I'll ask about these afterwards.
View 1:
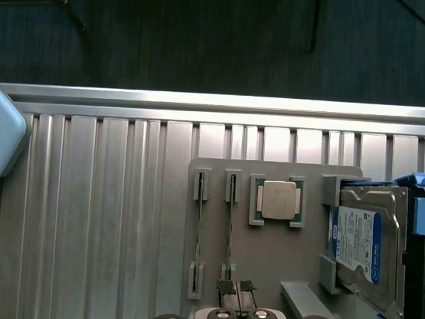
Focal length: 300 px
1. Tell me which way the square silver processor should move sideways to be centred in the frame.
left
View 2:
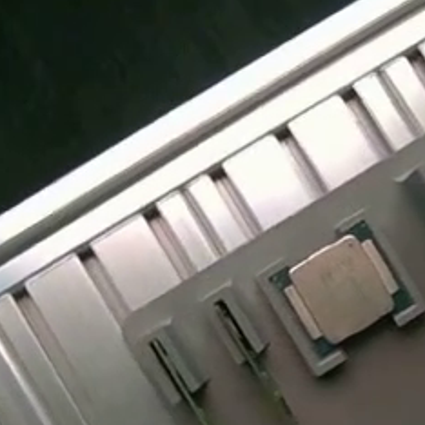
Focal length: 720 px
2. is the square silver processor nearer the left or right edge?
right
